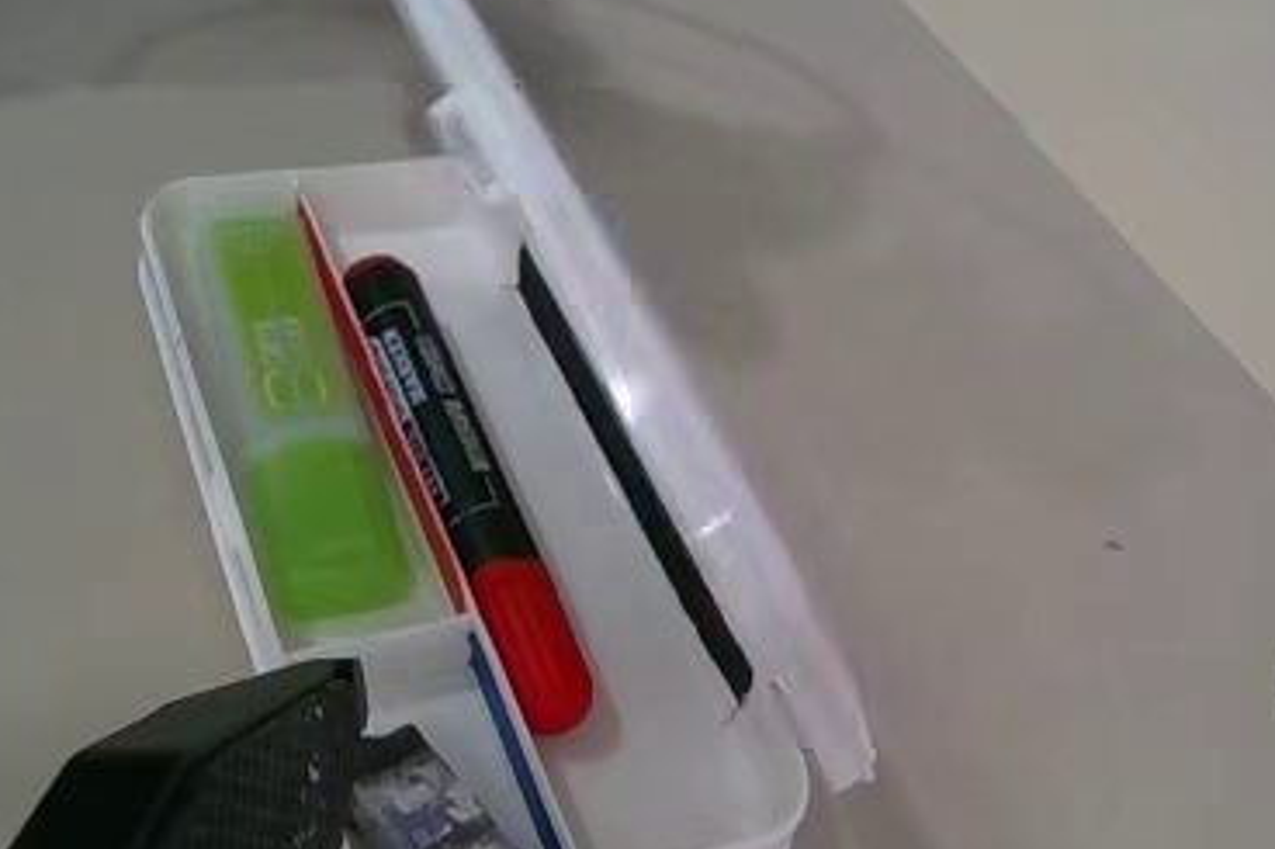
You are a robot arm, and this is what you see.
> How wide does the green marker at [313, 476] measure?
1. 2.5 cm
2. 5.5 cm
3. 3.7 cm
1.
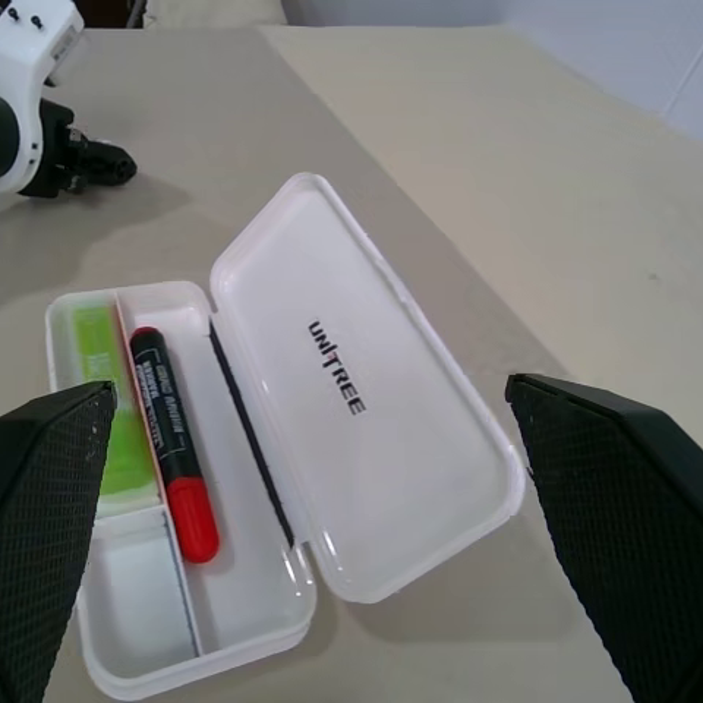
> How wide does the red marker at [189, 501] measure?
1.6 cm
